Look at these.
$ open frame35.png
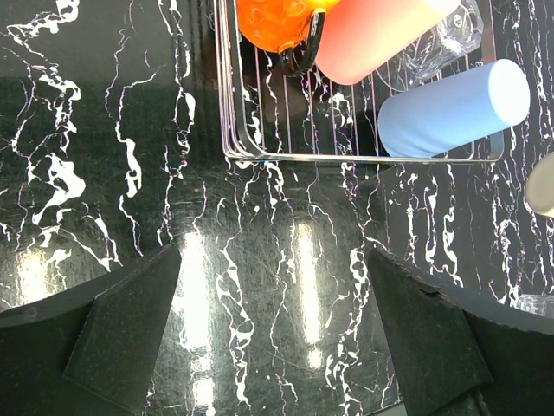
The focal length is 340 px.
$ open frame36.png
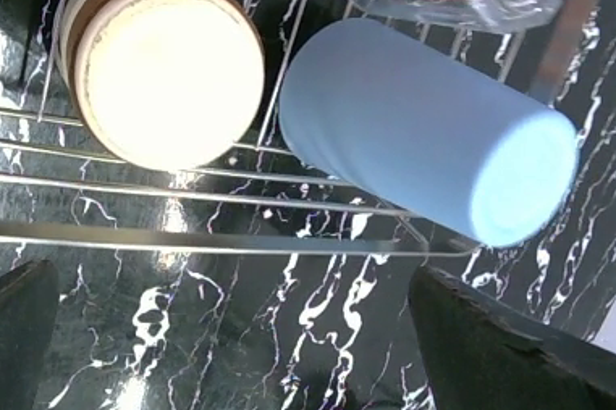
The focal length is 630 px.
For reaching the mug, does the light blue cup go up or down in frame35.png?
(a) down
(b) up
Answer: (b)
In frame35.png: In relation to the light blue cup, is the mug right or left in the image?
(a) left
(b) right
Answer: (a)
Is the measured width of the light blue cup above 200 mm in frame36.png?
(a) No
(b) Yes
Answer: (a)
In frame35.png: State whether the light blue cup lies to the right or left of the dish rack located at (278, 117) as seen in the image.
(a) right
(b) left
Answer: (a)
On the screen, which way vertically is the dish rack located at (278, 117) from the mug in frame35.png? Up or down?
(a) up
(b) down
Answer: (b)
